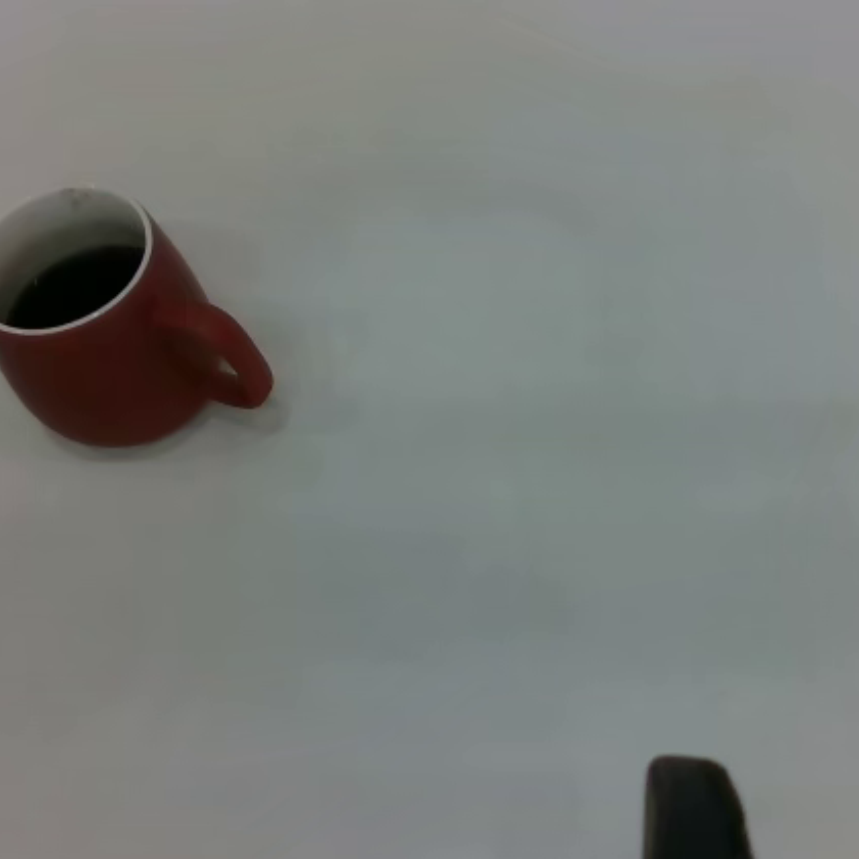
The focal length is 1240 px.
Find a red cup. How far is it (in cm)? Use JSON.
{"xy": [93, 348], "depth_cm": 50.4}
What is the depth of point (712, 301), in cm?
57.7
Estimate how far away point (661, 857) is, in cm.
10.3
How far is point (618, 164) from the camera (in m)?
0.624
